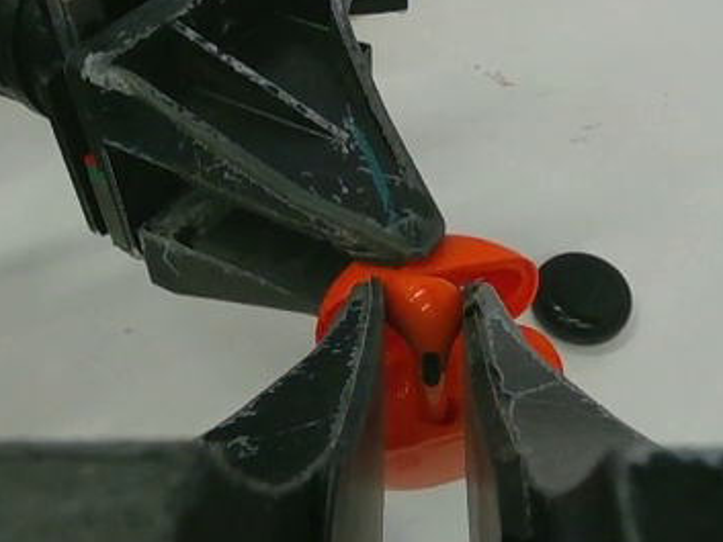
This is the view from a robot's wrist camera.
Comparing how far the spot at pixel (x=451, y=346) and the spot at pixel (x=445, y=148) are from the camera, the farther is the spot at pixel (x=445, y=148).
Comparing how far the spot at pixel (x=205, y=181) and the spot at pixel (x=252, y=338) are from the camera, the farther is the spot at pixel (x=252, y=338).
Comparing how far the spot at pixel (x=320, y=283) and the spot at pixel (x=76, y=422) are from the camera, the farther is the spot at pixel (x=76, y=422).
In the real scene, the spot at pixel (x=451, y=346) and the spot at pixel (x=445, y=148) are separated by 314 mm, point to point.
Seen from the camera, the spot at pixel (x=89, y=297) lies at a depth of 384 mm.
